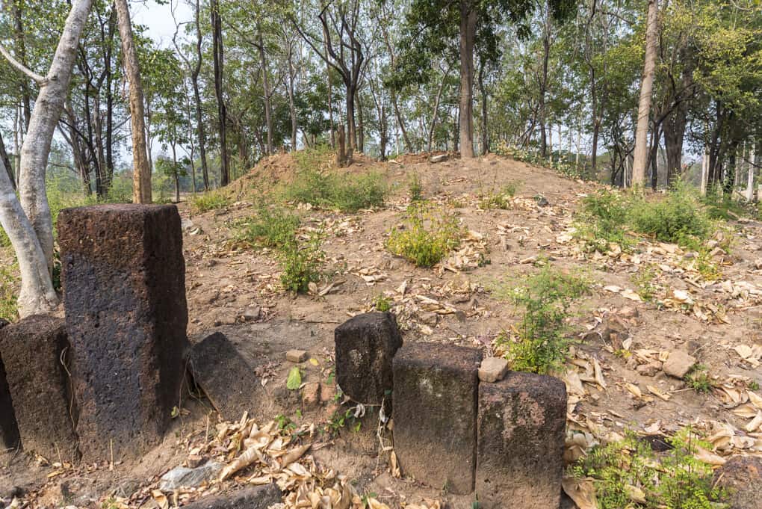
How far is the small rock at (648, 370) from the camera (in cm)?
333.6
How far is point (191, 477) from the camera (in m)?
2.494
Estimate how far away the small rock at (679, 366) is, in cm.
325.0
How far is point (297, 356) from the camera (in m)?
3.066
